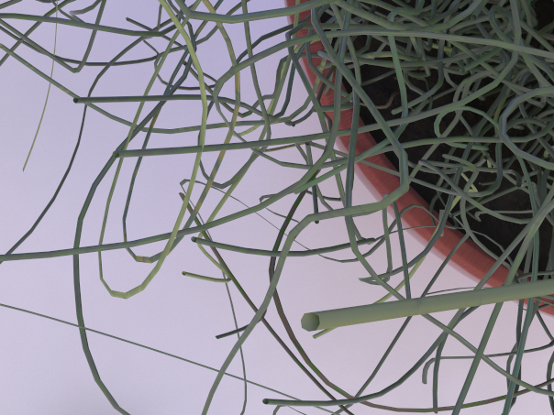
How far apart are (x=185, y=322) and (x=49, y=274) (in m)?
0.06

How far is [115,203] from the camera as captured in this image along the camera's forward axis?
0.34 metres

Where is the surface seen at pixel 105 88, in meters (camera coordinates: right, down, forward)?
(-0.07, -0.05, 0.34)

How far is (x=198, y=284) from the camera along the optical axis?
1.10 ft

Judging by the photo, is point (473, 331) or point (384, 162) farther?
point (473, 331)

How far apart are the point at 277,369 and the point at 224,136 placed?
0.10m

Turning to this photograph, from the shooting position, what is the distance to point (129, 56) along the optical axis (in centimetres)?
34

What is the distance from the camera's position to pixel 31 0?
34cm

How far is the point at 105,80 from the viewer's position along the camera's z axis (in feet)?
1.11

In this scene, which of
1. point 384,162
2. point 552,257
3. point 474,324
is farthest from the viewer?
point 474,324

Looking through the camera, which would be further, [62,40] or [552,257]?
[62,40]

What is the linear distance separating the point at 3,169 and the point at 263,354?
0.13 metres

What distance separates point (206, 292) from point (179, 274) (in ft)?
0.04

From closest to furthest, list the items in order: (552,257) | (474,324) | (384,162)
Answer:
(552,257), (384,162), (474,324)

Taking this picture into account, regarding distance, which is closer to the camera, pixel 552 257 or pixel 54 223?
pixel 552 257

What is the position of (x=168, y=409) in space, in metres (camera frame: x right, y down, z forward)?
(-0.04, 0.08, 0.33)

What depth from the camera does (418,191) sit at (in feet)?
0.76

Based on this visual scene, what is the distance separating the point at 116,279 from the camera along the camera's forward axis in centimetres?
34

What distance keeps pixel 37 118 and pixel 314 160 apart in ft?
0.37

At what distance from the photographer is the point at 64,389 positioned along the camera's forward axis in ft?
1.10

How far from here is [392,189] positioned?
0.22 m

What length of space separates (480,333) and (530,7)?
17 centimetres

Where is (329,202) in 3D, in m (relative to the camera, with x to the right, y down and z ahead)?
(0.02, 0.00, 0.33)
